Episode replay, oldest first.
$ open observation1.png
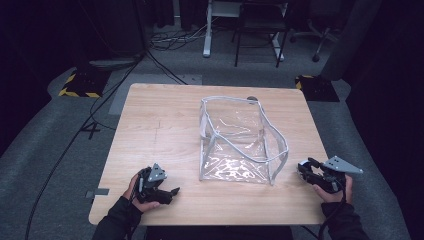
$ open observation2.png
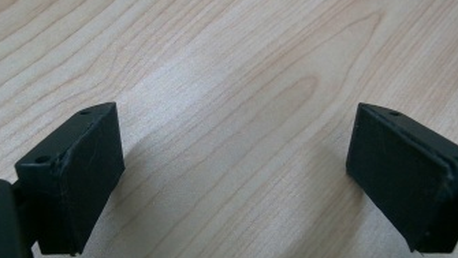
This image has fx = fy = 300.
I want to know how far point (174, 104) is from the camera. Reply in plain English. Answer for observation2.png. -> About 12.0 cm.
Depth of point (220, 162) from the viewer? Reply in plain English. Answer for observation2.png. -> Its depth is about 11.2 cm.
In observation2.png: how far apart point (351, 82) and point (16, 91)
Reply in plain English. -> Looks like 14.1 cm.
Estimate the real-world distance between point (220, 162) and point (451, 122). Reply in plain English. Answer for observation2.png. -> About 9.7 cm.
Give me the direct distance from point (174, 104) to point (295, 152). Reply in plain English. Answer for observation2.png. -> It comes to 5.1 cm.
